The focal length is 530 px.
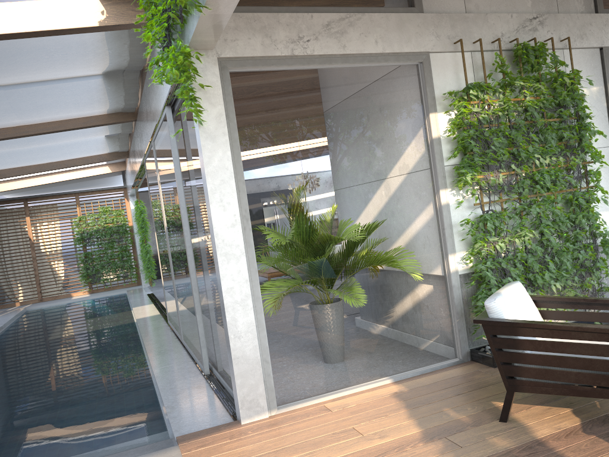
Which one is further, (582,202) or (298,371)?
(582,202)

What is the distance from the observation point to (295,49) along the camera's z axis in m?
4.02

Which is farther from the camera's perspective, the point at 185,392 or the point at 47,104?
the point at 47,104

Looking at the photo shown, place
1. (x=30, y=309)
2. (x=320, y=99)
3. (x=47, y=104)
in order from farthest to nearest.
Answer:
(x=30, y=309), (x=47, y=104), (x=320, y=99)

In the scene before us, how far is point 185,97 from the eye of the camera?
3.30m

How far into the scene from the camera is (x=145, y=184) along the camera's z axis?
17475 mm

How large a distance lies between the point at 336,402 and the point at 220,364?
1.35 m

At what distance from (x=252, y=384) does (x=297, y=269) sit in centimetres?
91

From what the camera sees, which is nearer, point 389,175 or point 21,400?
point 389,175

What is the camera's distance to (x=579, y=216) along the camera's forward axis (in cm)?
466

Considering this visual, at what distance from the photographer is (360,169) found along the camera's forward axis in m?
4.25

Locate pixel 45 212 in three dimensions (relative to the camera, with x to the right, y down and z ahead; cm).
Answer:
(-788, -48, 1605)

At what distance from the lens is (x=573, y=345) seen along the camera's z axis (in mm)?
2985

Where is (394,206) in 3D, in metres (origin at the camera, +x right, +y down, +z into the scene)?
(0.74, -0.18, 4.35)

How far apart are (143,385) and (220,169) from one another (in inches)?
113

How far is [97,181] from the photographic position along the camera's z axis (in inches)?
634

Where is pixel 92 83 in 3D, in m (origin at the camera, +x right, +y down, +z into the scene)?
(-2.86, -1.95, 7.11)

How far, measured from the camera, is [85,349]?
782cm

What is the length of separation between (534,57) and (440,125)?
3.46ft

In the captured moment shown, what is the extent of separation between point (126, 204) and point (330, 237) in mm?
13588

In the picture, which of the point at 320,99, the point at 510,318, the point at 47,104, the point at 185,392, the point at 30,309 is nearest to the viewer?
the point at 510,318

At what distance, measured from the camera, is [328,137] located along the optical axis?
13.7 feet

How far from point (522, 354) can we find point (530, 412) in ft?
1.55
